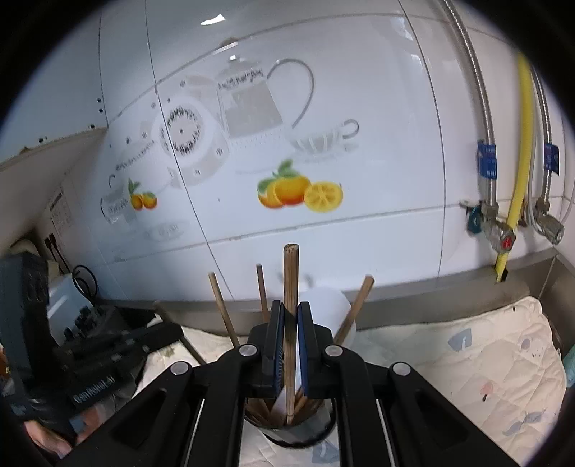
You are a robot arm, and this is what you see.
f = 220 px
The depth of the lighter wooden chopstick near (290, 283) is 12.8 centimetres.
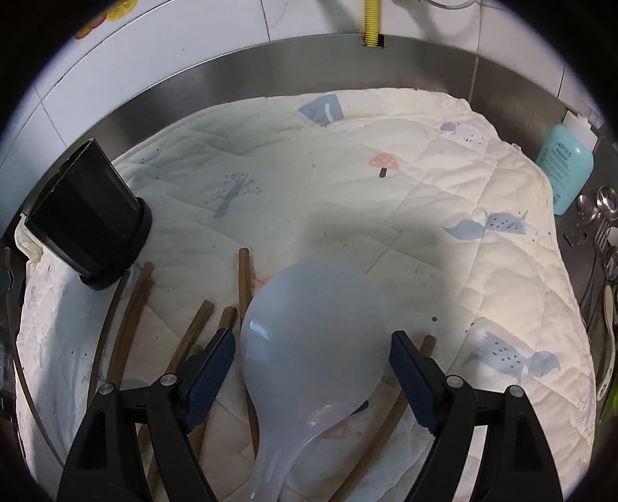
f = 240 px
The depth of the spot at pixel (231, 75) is 18.9 centimetres.
